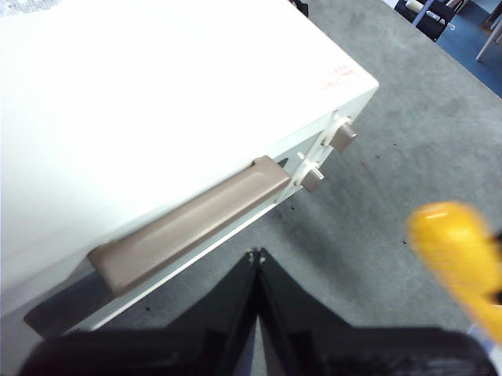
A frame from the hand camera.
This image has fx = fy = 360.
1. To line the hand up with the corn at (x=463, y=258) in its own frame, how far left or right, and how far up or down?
right 13.1 centimetres, then down 5.2 centimetres
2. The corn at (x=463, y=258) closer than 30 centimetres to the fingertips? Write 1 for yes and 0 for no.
1
